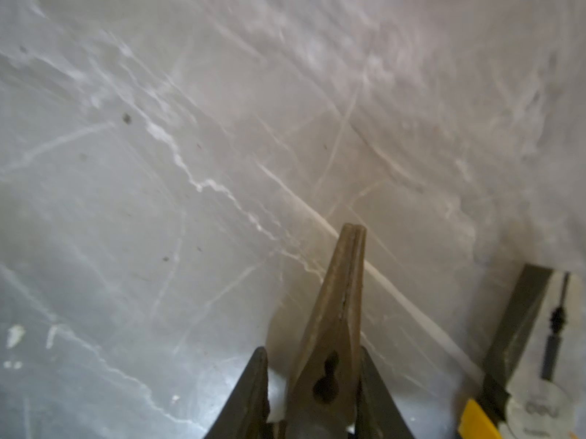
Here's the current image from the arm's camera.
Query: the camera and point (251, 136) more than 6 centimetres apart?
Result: Yes
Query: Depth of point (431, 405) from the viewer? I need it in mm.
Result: Its depth is about 93 millimetres.
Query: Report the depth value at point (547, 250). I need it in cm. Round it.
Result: I'd estimate 9 centimetres.
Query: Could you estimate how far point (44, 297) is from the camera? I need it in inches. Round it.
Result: It's about 4 inches away.
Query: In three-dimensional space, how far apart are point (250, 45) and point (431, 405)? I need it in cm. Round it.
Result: I'd say 15 centimetres.
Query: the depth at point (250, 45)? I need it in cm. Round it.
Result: Roughly 10 centimetres from the viewpoint.
